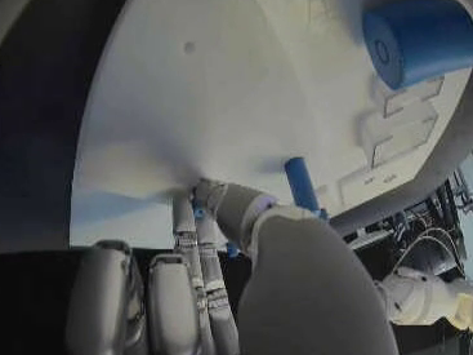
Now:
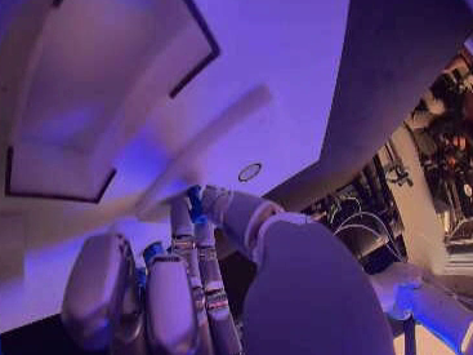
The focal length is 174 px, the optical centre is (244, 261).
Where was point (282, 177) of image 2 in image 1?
[393, 186]
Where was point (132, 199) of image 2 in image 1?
[350, 173]
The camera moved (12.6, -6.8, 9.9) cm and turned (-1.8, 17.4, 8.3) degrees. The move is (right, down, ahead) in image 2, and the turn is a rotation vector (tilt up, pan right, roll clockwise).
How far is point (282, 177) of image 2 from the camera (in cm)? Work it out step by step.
Same point in image 1: (393, 186)
Lens distortion: too large to triangulate
Depth by eye ~ 21.6 cm
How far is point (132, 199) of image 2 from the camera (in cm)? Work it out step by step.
Same point in image 1: (350, 173)
Lens distortion: too large to triangulate
Depth by eye ~ 9.7 cm
